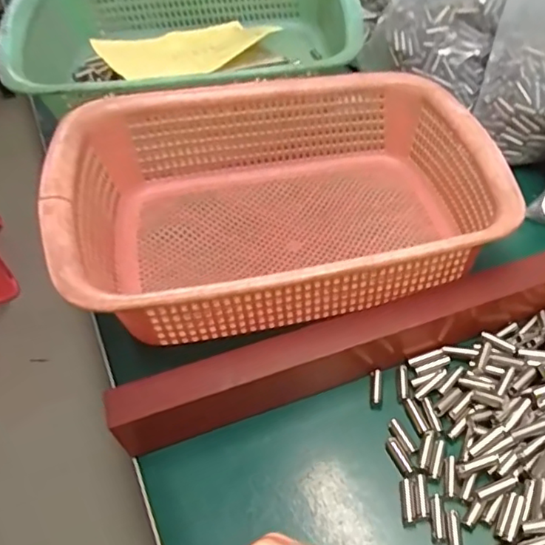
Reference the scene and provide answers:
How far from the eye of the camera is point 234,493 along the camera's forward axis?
12.75 inches

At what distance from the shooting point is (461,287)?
14.13 inches

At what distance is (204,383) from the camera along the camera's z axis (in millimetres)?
335

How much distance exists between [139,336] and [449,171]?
0.860 feet

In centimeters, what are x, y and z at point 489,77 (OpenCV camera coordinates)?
(18.9, -16.9, 48.0)

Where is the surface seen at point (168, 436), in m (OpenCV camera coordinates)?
(-0.058, 0.098, 0.350)

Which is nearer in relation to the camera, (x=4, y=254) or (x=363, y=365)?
(x=363, y=365)

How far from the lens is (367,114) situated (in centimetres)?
49.8

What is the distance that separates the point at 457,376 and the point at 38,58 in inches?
21.85

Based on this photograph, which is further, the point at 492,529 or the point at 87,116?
the point at 87,116

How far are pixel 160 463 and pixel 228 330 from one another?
0.089 metres

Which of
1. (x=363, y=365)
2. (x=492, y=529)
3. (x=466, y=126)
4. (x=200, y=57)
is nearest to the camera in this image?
(x=492, y=529)

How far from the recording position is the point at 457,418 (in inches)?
12.87

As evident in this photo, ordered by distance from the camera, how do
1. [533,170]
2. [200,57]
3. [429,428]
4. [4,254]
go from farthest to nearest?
[4,254], [200,57], [533,170], [429,428]

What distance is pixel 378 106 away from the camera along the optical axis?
0.494 metres

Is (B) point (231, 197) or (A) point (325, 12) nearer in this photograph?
(B) point (231, 197)

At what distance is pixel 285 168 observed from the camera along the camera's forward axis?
0.517 metres

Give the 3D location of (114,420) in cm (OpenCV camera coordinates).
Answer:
(-8.1, 8.2, 32.7)

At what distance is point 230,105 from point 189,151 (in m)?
0.050

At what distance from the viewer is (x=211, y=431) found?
1.178ft

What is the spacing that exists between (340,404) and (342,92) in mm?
269

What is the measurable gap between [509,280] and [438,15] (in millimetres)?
276

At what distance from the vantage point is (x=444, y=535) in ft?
0.927
